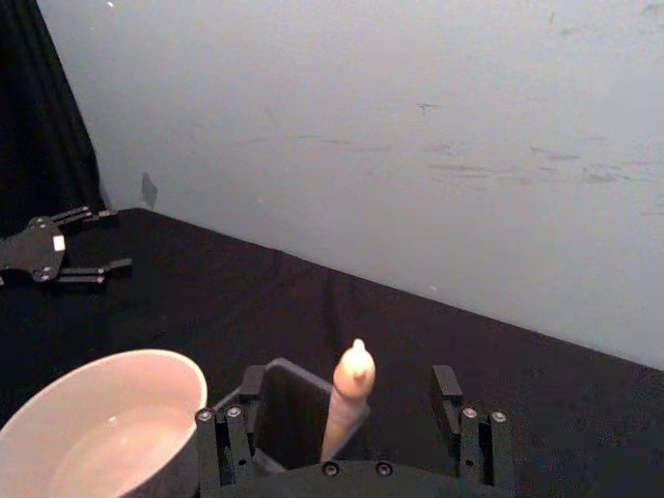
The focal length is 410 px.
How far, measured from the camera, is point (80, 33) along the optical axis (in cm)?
75.4

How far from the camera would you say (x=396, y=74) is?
0.410 metres

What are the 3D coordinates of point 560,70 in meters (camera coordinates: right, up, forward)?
(0.184, 0.143, 0.323)

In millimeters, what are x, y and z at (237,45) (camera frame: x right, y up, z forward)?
(-120, 265, 527)

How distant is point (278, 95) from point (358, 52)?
13.2 cm

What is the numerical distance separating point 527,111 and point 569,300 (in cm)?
18.3

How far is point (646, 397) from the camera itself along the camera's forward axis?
33.0 cm

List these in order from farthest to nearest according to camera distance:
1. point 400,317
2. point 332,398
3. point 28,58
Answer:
1. point 28,58
2. point 400,317
3. point 332,398

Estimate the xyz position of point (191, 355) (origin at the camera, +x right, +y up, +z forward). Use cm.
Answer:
(-14.5, -11.1, 42.8)

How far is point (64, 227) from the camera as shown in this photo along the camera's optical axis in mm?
400

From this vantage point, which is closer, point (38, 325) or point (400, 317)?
point (400, 317)

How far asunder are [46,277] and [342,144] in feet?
1.080

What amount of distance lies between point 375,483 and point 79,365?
0.434 m

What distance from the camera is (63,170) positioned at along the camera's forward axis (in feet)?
2.939

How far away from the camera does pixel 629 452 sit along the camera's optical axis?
29.4 cm

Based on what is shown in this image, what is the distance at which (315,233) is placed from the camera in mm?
575

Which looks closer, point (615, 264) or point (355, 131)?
point (615, 264)

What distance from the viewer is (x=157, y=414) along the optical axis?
324 millimetres

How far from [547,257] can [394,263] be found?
17.5 cm

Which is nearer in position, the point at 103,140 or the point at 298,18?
the point at 298,18

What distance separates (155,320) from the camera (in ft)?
1.611

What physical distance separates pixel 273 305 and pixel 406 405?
209 mm

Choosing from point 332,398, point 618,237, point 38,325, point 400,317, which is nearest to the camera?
point 332,398
